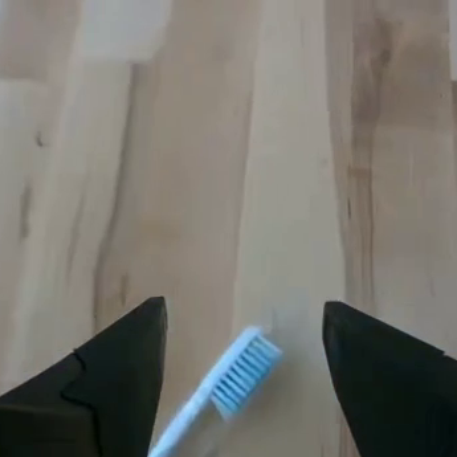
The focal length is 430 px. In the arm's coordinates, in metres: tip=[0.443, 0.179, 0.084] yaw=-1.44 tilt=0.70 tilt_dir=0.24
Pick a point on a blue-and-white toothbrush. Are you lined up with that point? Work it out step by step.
Blue-and-white toothbrush: pixel (233, 379)
Spot straight below the gripper: (246, 340)
Offset right in the picture ≈ -0.005 m
Offset up in the picture ≈ -0.014 m
Picture right, in the arm's axes = (cos(yaw), sin(yaw)) = (cos(-1.44), sin(-1.44)) = (0.130, -0.991)
Picture up, in the arm's axes = (-sin(yaw), cos(yaw)) = (0.991, 0.130)
Move = offset right × picture right + offset up × picture up = -0.005 × (0.130, -0.991) + (-0.014) × (0.991, 0.130) = (-0.015, 0.003) m
Target = tip + move = (0.443, 0.179) + (-0.015, 0.003) = (0.428, 0.182) m
Length of the move = √((-0.015)² + 0.003²) = 0.015 m
Lined up (within 0.02 m)? 0.015 < 0.02, so yes
